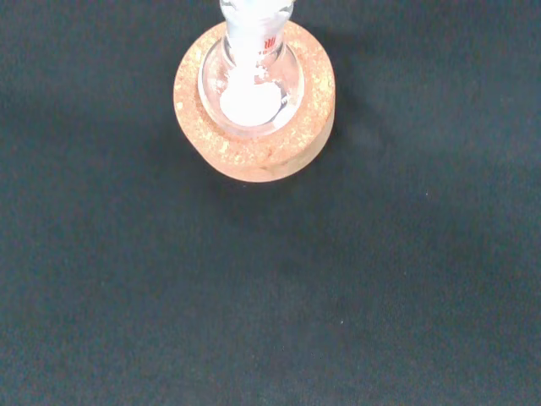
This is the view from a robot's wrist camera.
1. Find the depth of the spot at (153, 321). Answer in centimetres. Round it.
26 centimetres
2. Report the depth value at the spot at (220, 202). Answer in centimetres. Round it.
27 centimetres
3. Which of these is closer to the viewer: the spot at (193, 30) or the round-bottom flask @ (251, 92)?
the round-bottom flask @ (251, 92)
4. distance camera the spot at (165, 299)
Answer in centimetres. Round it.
26 centimetres
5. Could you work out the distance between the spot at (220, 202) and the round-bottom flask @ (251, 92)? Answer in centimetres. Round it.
6 centimetres
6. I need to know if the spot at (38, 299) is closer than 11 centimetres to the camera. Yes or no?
no
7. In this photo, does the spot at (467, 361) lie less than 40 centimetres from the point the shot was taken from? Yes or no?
yes
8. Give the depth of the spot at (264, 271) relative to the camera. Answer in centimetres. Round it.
26 centimetres
